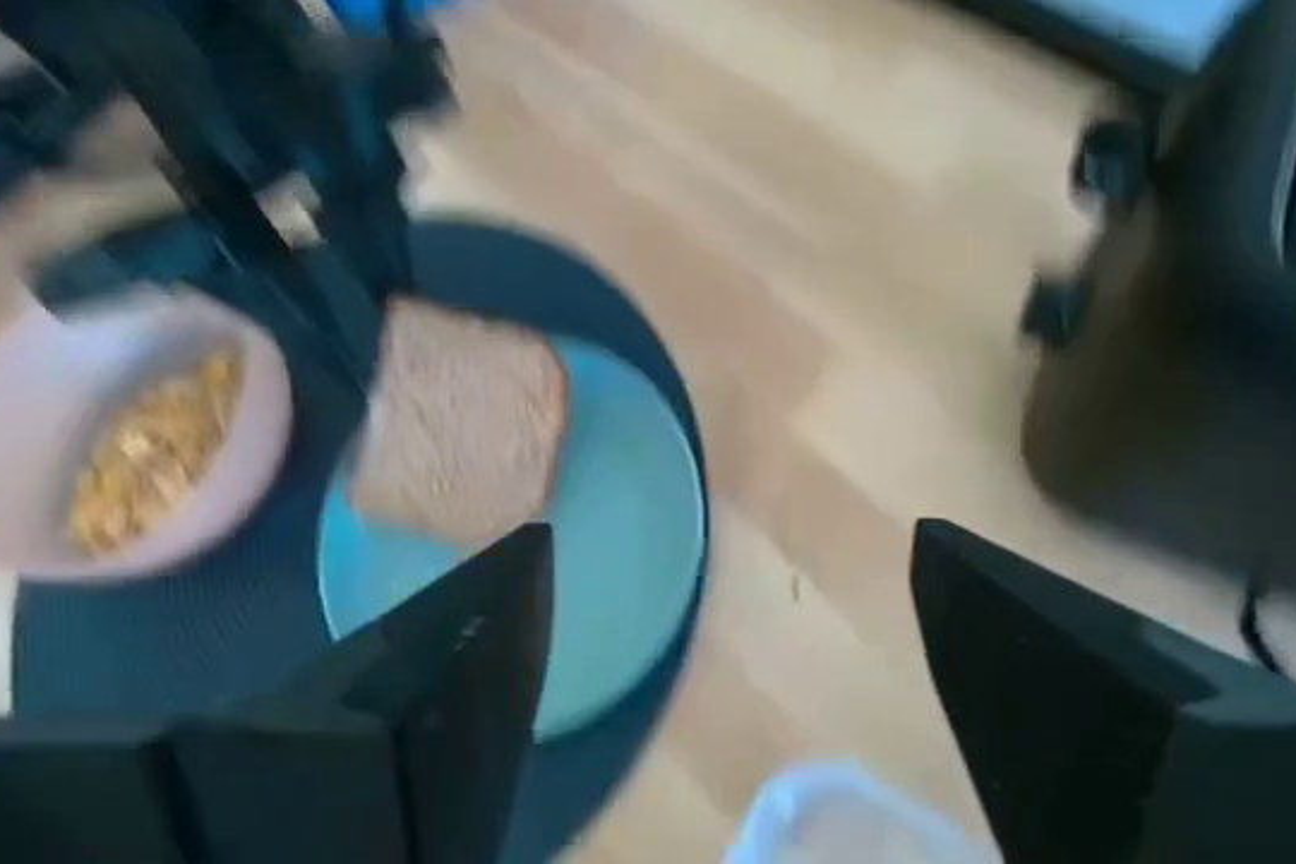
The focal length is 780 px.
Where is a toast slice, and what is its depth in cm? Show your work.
Position in the image: (469, 392)
Edges: (436, 537), (488, 322)
Apparent span = √((488 − 436)² + (537 − 322)²) = 221 px
True span ≈ 10.3 cm
Depth = focal length × true span ÷ apparent span = 780 × 10.3 ÷ 221 = 36.4 cm
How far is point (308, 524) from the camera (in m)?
0.41
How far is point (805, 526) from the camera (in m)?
0.35
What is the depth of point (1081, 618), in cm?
7.3
